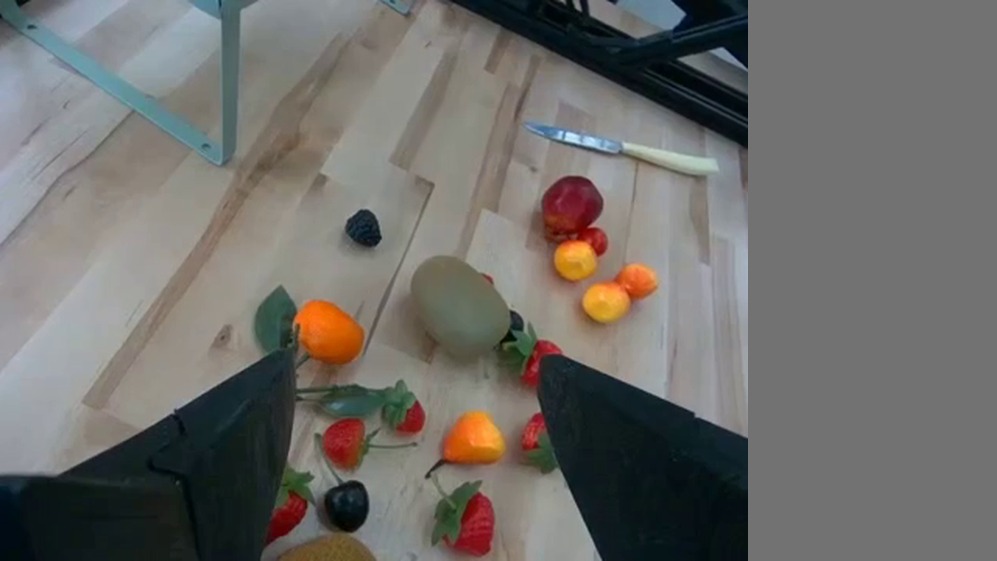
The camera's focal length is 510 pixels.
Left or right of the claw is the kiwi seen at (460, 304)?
right
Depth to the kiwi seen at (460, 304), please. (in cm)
around 31.9 centimetres
